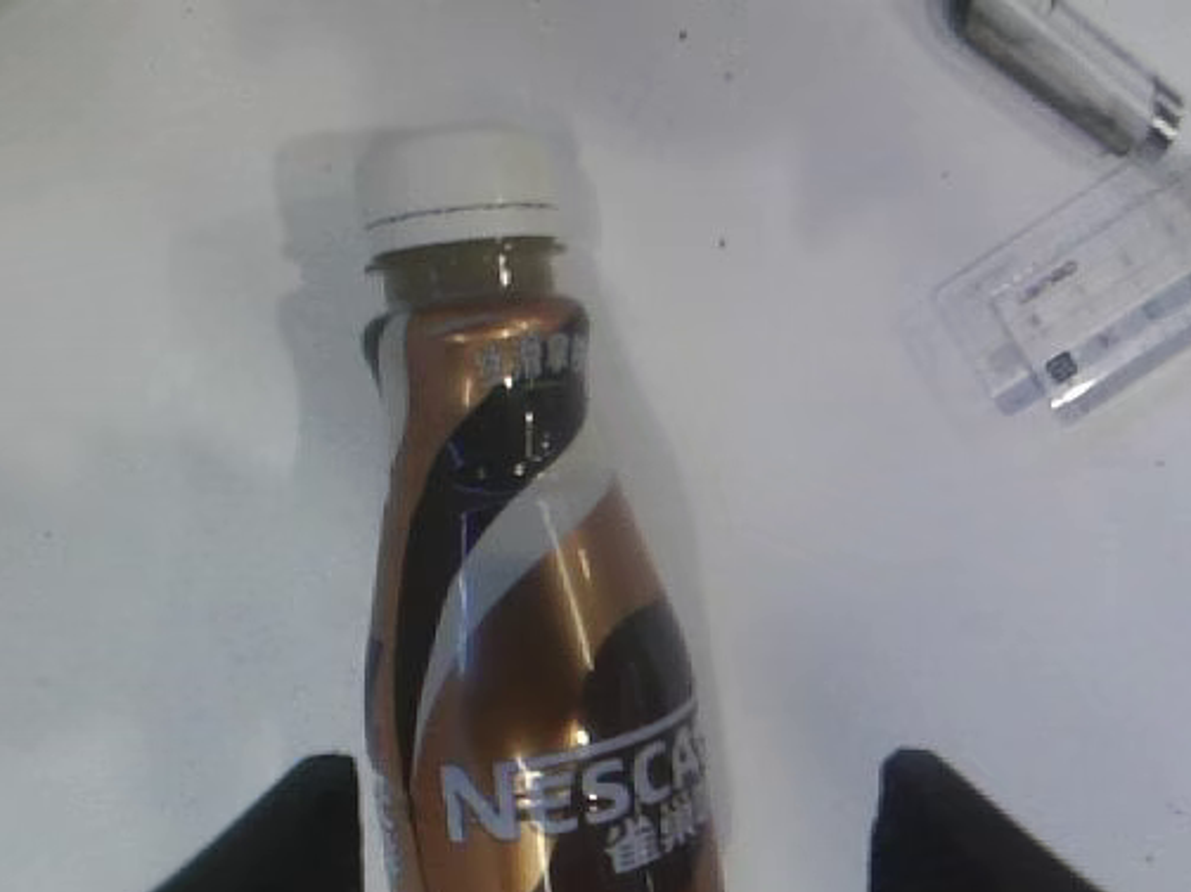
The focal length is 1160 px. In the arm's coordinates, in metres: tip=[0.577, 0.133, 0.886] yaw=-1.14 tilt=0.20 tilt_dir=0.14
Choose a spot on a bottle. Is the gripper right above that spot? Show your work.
Bottle: pixel (531, 696)
Going straight down, the gripper lands at: (592, 671)
Error right in the picture: about -0.009 m
Error up in the picture: about -0.003 m
Picture right, in the arm's axes = (cos(yaw), sin(yaw)) = (cos(-1.14), sin(-1.14)) = (0.418, -0.909)
Picture up, in the arm's axes = (-sin(yaw), cos(yaw)) = (0.909, 0.418)
Move = error right * picture right + error up * picture up = -0.009 * (0.418, -0.909) + (-0.003) * (0.909, 0.418) = (-0.006, 0.007) m
New position = tip + move = (0.577, 0.133) + (-0.006, 0.007) = (0.571, 0.140) m
Length of the move = sqrt((-0.006)^2 + 0.007^2) = 0.009 m
Lined up (within 0.02 m)? 0.009 < 0.02, so yes
